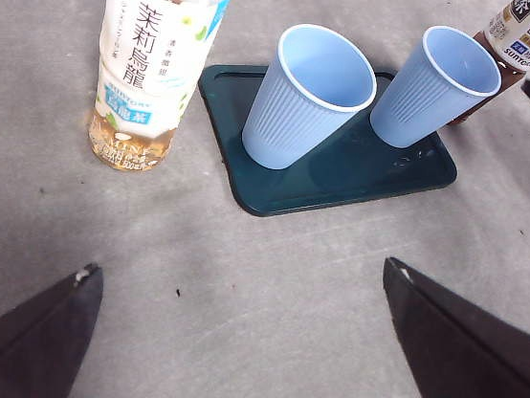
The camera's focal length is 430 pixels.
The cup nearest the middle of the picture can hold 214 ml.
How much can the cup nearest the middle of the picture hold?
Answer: It can hold 214 ml.
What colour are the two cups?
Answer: The cups are light blue.
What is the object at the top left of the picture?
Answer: It is a plastic bottle of tea with a printed label.
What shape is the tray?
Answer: The tray is a rectangle with rounded corners.
in gripper frame, up/down to the jasmine bottle at 157,45?
Answer: 5.2cm up.
